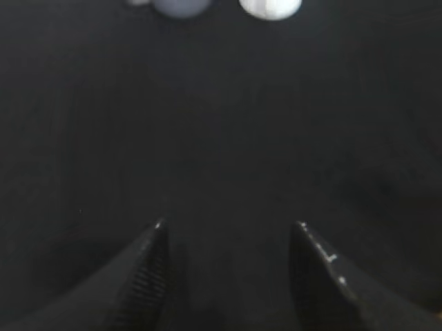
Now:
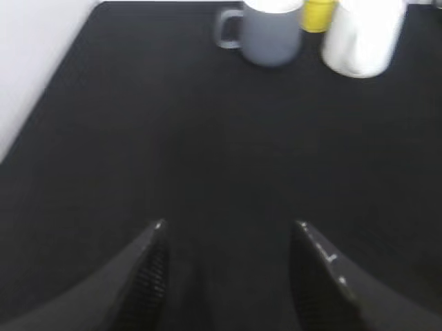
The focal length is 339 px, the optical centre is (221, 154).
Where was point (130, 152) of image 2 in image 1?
[52, 133]
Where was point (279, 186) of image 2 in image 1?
[213, 142]
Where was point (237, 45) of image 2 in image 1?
out of view
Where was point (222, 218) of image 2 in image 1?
[162, 184]
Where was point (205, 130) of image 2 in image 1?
[130, 97]
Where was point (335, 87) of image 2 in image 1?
[254, 32]
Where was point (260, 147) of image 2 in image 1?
[189, 106]
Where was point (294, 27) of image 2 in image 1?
out of view
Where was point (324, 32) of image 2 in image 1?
out of view
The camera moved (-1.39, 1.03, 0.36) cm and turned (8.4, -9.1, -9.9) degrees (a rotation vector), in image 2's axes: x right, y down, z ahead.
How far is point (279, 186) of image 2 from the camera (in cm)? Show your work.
Match in image 1: (213, 142)
Lens distortion: small
Without the rotation = (213, 142) rotated by (-8.4, 9.1, 9.9) degrees = (265, 195)
Parallax in x = 265 - 279 = -14 px
Pixels from centre = 265 - 221 = 44 px
Depth = (focal length · move right - pixels from centre · move ahead) / parallax = (339 · (-1.39) - 44 · 0.36) / (-14) = (-471.21 - 15.84) / (-14) = -487.05 / (-14) = 34.8 cm
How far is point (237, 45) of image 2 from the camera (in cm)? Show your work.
Match in image 1: out of view, so can't triangulate
Estimated depth ≈ 51.8 cm
